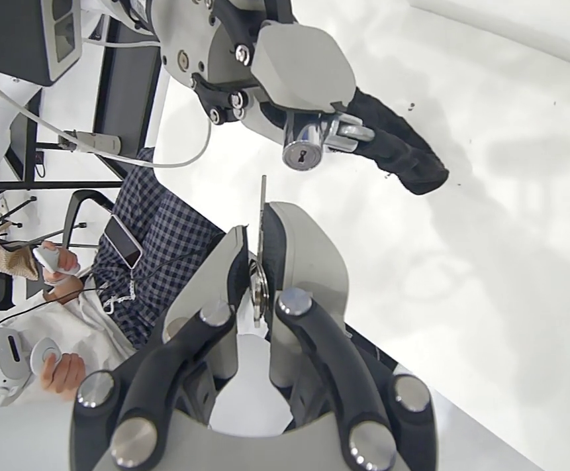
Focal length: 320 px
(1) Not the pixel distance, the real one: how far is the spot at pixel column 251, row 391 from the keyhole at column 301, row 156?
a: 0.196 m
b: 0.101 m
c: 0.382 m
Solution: c
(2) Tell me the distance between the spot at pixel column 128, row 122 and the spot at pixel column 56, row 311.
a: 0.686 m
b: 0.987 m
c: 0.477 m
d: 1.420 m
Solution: a
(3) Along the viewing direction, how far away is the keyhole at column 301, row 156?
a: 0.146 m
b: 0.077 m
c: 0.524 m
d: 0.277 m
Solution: a
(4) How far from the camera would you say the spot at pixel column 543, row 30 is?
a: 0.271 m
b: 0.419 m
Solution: a
